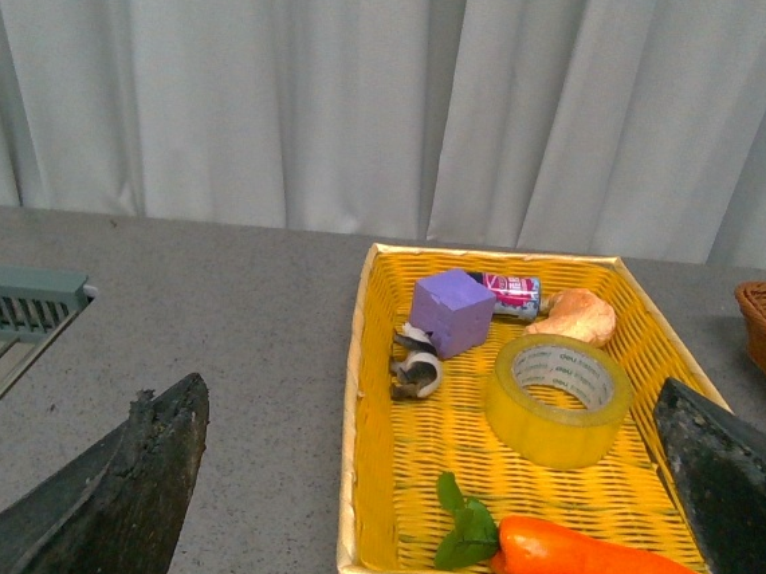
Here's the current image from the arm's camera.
### Is the straight-line distance between the gripper's fingertips and the tape at most 0.5 m?
Yes.

### which direction does the tape need to be dragged to reach the yellow basket near 397,445, right or left?
left

### Would the fingertips end up beyond the yellow basket near 397,445 if the gripper moved forward exactly 0.11 m?
No.

